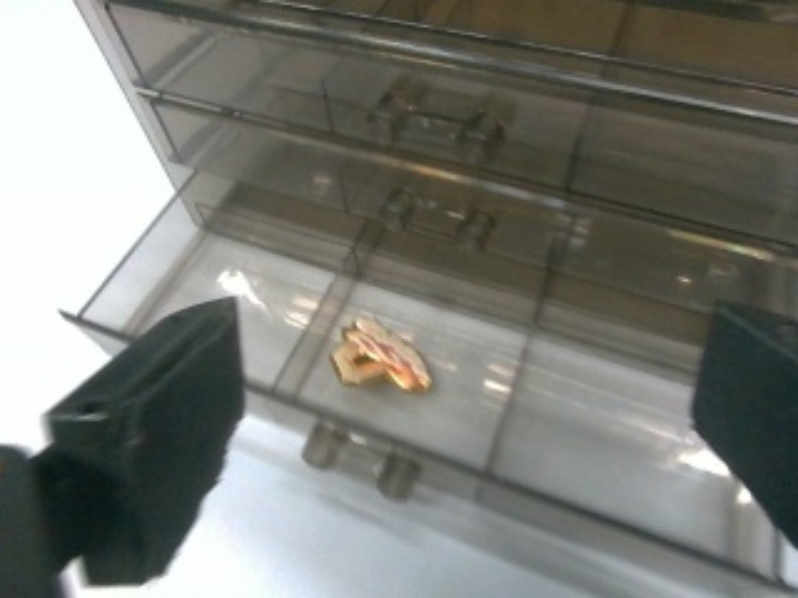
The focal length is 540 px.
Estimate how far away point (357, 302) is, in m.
0.211
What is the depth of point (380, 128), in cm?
14.9
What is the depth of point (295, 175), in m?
0.184
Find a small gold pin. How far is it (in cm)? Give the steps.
Location: (375, 355)
Opposite edges: (336, 349), (422, 360)
Span in pixels = sqrt((422 - 336)**2 + (360 - 349)**2) = 87 px
Real span ~ 3.0 cm
Depth = focal length * real span / span in pixels = 540 * 3.0 / 87 = 18.6 cm
